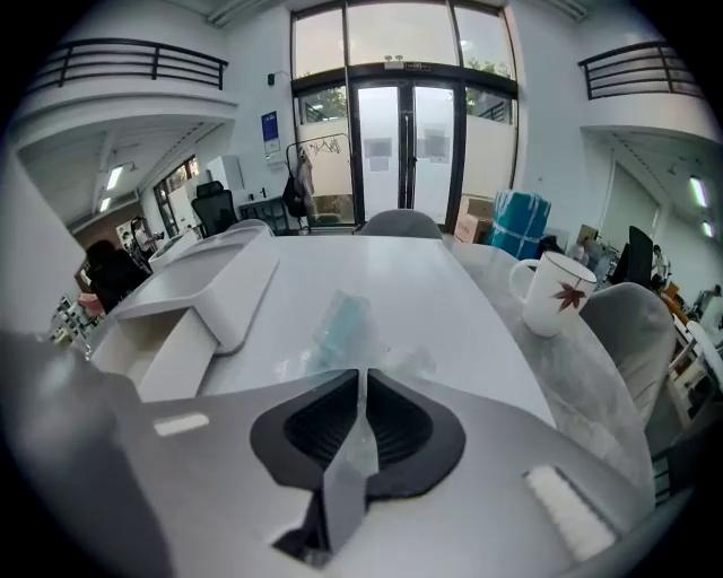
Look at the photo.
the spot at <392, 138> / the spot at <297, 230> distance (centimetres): 208
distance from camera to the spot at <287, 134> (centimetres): 189
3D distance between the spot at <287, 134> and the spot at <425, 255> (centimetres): 295
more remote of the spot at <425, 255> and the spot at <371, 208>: spot at <371, 208>
